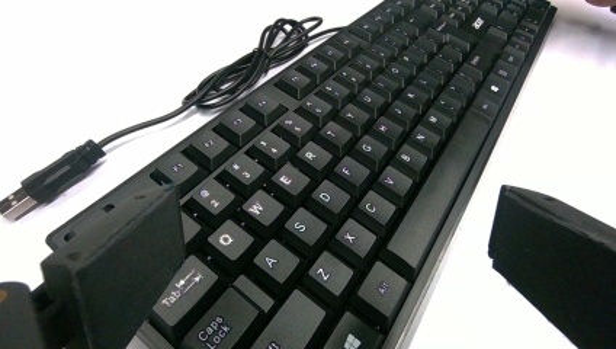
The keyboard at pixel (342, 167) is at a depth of 6 inches.
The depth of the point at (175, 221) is 3 inches.
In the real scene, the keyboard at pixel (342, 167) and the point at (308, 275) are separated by 2 inches, point to point.
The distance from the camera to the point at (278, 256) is 5 inches.
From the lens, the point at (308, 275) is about 5 inches away.
